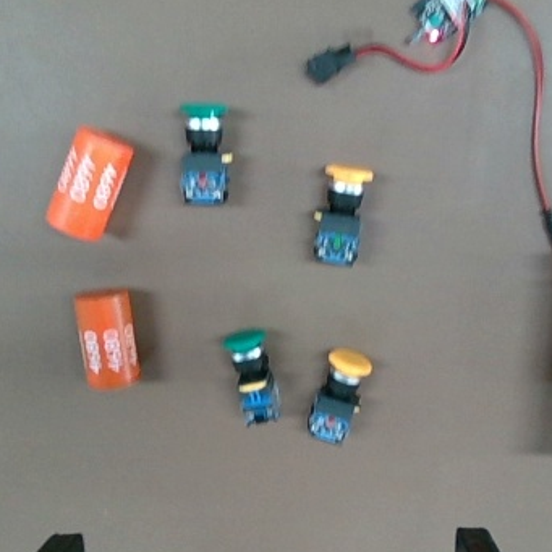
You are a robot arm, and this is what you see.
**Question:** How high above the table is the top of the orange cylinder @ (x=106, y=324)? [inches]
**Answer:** Around 1.6 inches

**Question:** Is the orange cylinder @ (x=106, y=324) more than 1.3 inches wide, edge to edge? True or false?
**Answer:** True

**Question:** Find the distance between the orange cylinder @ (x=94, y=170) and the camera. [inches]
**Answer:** Around 19.2 inches

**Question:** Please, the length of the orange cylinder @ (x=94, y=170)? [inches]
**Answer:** Around 3.4 inches

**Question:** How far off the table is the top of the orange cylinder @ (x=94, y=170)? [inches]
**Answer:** Around 1.7 inches

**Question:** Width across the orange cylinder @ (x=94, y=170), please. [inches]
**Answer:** Around 1.8 inches

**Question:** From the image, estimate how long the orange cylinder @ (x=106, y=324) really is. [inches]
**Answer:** Around 3.4 inches

